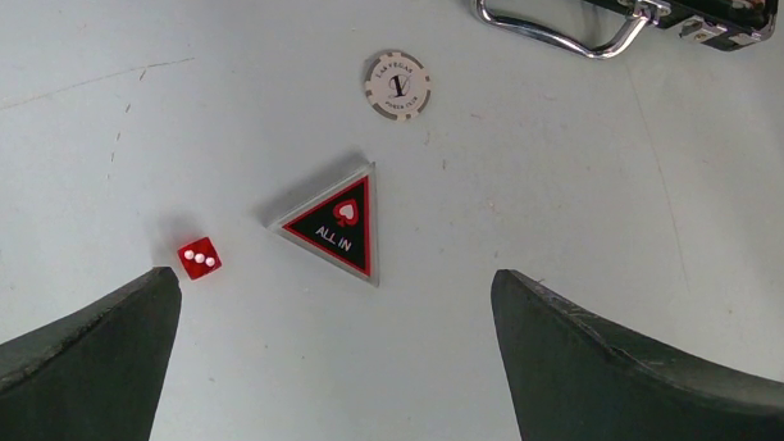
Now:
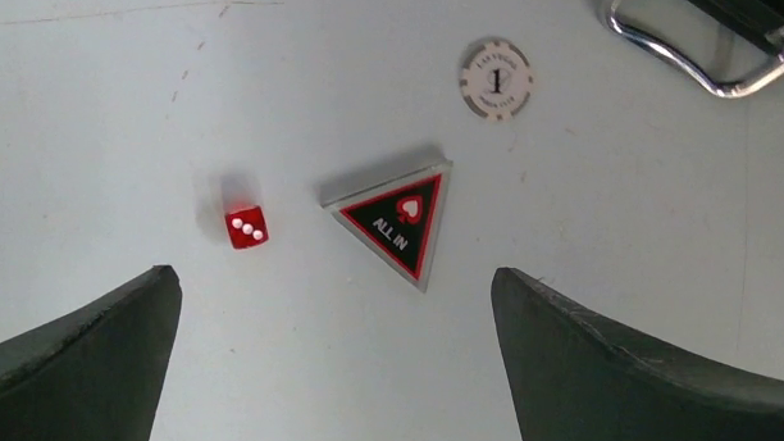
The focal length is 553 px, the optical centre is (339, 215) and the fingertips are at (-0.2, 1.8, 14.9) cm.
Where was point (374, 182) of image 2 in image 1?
[309, 195]
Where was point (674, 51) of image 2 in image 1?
[547, 30]
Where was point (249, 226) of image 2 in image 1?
[200, 255]
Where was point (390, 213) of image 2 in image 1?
[329, 220]
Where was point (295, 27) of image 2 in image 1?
[208, 76]
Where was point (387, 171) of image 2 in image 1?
[318, 183]
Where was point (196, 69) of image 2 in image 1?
[127, 129]
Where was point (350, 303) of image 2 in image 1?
[312, 311]
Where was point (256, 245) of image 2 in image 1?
[211, 272]
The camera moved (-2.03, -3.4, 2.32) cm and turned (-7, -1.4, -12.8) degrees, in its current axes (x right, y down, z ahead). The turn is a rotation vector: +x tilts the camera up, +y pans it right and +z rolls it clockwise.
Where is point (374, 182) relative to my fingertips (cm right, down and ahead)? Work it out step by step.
Same point in image 1: (309, 195)
Lens distortion: small
Corrected for the turn = (309, 195) rotated by (7, 1.4, 12.8) degrees = (335, 123)
Shift in y = 123 - 182 = -59 px
Pixels from centre = 123 - 215 = -92 px
Depth = (focal length * move down - pixels from centre * move ahead) / shift = (553 * (-3.4) - (-92) * 2.32) / (-59) = (-1880.2 - (-213.44)) / (-59) = -1666.76 / (-59) = 28.3 cm
Right of the camera = (x - centre x) * depth / focal length = (374 - 339) * 28.3 / 553 = 1.8 cm
Down from the camera = (y - centre y) * depth / focal length = (182 - 215) * 28.3 / 553 = -1.7 cm
From the fingertips = (right, down, depth) - fingertips = (1.8, -1.7, 28.3) - (-0.2, 1.8, 14.9) = (2.0, -3.5, 13.4) cm
Between the fingers? no
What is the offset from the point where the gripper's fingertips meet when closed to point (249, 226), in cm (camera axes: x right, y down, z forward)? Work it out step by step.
Same point in image 1: (200, 255)
Lens distortion: small
Corrected for the turn = (200, 255) rotated by (7, 1.4, 12.8) degrees = (216, 158)
Shift in y = 158 - 226 = -68 px
Pixels from centre = 158 - 215 = -57 px
Depth = (focal length * move down - pixels from centre * move ahead) / shift = (553 * (-3.4) - (-57) * 2.32) / (-68) = (-1880.2 - (-132.24)) / (-68) = -1747.96 / (-68) = 25.7 cm
Right of the camera = (x - centre x) * depth / focal length = (249 - 339) * 25.7 / 553 = -4.2 cm
Down from the camera = (y - centre y) * depth / focal length = (226 - 215) * 25.7 / 553 = 0.5 cm
From the fingertips = (right, down, depth) - fingertips = (-4.2, 0.5, 25.7) - (-0.2, 1.8, 14.9) = (-4.0, -1.3, 10.8) cm
Between the fingers? no
